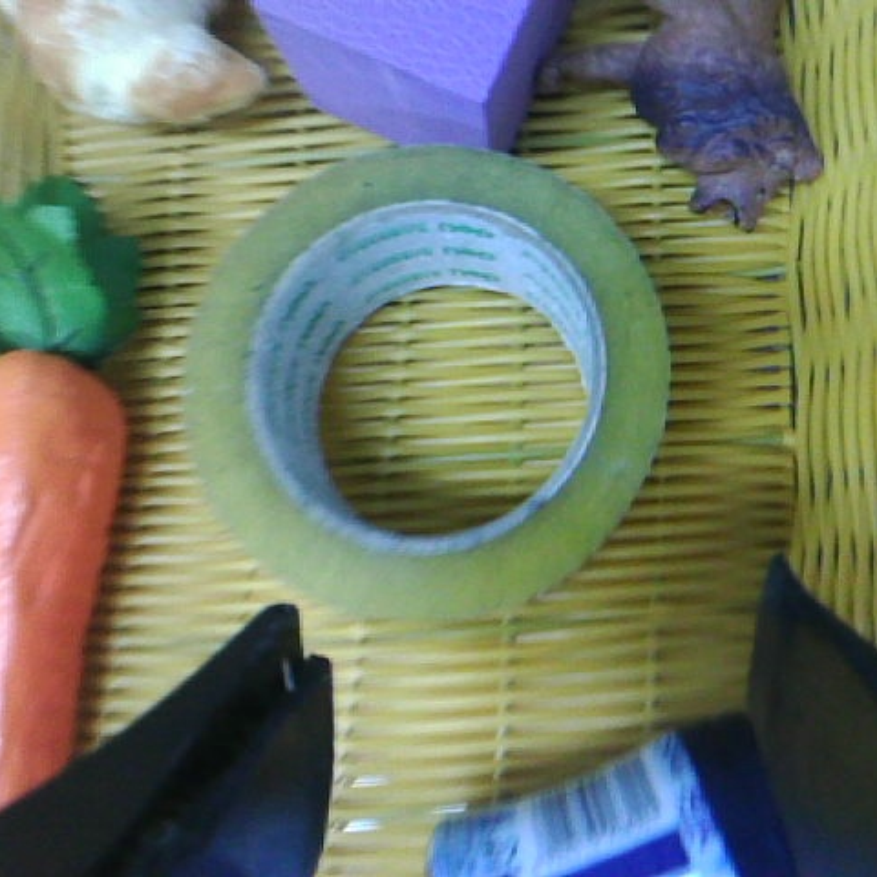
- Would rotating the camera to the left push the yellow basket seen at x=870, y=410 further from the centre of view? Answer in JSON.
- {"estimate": "yes"}
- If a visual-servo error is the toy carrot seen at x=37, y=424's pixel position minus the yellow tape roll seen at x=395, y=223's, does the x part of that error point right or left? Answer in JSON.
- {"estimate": "left"}
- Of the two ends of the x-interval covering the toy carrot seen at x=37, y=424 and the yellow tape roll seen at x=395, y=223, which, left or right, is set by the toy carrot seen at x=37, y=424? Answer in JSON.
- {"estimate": "left"}
